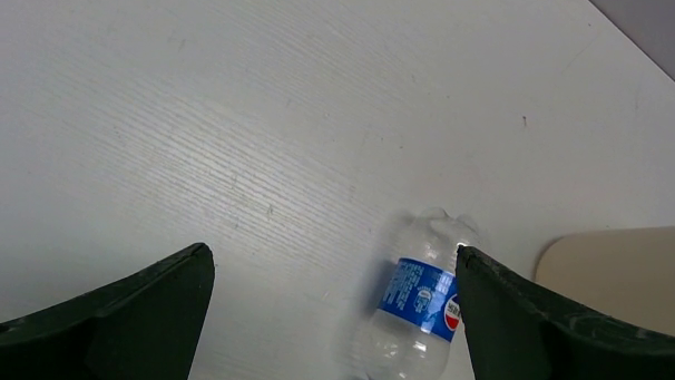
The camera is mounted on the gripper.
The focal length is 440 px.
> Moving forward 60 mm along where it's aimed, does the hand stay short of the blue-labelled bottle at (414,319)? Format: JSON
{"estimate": false}
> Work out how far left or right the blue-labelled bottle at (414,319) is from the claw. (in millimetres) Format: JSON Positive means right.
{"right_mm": 50}
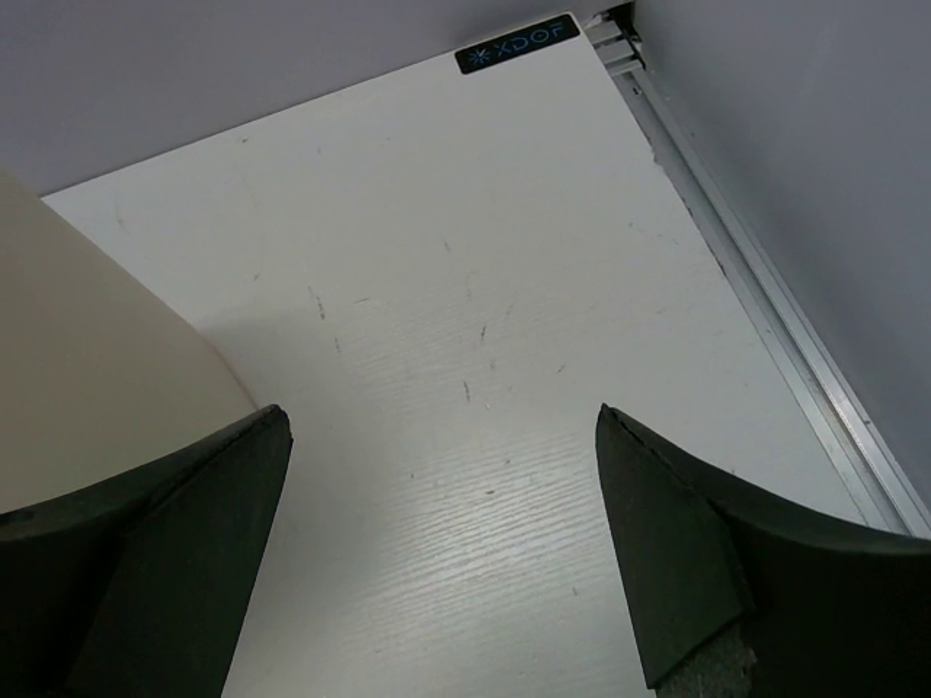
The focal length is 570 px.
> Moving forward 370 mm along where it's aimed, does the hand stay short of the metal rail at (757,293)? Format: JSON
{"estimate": false}
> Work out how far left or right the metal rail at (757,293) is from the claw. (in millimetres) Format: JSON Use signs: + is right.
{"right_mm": 202}
